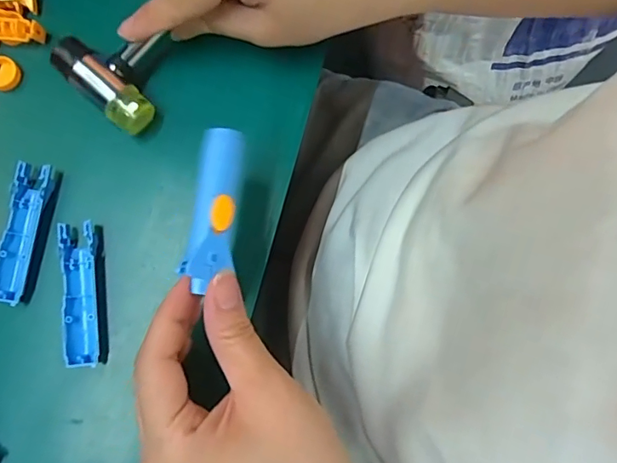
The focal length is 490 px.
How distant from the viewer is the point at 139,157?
0.941 ft

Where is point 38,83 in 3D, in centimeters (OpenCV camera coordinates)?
(-16.5, -9.0, 29.3)

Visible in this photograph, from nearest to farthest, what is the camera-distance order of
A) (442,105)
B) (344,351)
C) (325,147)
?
(344,351), (325,147), (442,105)

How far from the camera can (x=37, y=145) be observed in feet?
0.964

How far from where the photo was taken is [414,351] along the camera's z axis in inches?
11.15

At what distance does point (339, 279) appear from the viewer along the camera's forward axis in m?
0.358

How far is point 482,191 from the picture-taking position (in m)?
0.271

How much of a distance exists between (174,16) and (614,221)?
0.227 meters

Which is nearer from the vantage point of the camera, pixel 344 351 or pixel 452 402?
pixel 452 402

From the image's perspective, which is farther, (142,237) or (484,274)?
(142,237)

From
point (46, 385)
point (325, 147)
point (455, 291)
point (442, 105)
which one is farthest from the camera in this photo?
point (442, 105)

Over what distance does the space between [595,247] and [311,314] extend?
0.218m

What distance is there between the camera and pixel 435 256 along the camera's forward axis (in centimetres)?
28.3

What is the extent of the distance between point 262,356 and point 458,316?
0.345 ft

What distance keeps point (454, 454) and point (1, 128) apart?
0.314 m

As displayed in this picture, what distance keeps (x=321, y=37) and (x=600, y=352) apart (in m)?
0.205

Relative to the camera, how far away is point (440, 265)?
277 mm

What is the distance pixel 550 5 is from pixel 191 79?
23.1cm

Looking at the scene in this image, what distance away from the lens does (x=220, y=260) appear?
0.728ft

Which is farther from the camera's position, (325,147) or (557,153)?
(325,147)

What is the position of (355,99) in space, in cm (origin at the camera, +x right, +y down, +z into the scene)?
(4.2, -12.1, 45.1)

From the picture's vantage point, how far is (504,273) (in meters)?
0.231

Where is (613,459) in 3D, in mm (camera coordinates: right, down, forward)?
(105, 78, 174)
